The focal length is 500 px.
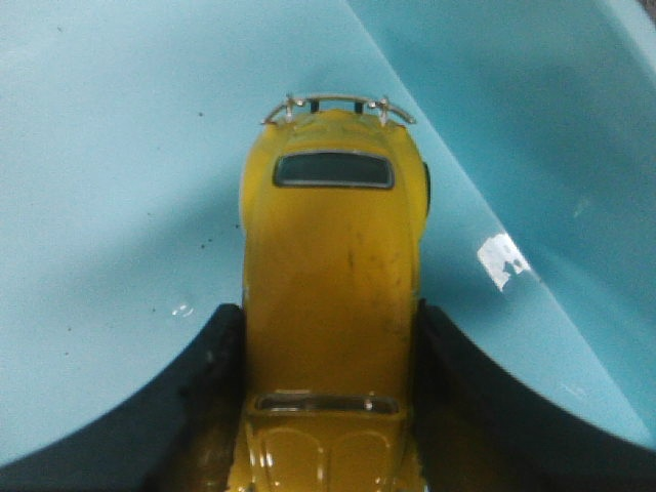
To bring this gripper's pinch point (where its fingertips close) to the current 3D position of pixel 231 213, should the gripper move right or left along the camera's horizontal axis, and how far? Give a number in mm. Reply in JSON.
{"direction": "left", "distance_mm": 33}

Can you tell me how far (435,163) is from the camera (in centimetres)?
17.0

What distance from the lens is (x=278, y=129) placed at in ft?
0.413

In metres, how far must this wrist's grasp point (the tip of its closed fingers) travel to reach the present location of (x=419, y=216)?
0.042

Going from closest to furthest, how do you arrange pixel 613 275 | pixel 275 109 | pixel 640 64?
pixel 640 64 < pixel 613 275 < pixel 275 109

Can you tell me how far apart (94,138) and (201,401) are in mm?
127

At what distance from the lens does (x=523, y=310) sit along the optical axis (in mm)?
172

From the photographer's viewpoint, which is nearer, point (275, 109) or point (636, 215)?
point (636, 215)

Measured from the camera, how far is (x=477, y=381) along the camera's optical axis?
80 millimetres

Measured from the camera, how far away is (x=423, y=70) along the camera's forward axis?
0.512ft

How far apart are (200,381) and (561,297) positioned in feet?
0.433

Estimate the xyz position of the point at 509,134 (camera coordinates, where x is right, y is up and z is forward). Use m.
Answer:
(0.048, 0.024, 0.134)

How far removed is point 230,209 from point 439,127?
0.075 meters

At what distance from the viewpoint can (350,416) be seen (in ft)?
0.315

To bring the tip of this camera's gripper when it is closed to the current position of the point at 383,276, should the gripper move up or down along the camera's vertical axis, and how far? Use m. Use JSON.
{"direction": "up", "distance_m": 0.023}

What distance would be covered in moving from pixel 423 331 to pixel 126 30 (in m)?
0.139

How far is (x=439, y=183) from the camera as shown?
0.171m

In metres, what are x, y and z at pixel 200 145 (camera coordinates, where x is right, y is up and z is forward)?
(-0.043, 0.027, 0.170)

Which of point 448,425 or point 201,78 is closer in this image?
point 448,425

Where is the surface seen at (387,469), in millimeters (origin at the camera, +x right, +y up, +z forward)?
(11, -46, 96)

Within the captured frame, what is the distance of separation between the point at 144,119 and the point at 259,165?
0.236ft

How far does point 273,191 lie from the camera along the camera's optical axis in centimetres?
10.5

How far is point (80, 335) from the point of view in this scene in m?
0.174

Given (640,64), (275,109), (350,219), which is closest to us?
(640,64)

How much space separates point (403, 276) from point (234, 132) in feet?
0.300

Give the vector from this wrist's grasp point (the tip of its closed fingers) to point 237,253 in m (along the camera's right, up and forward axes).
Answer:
(-0.031, 0.023, 0.056)

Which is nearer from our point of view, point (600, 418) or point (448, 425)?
point (448, 425)
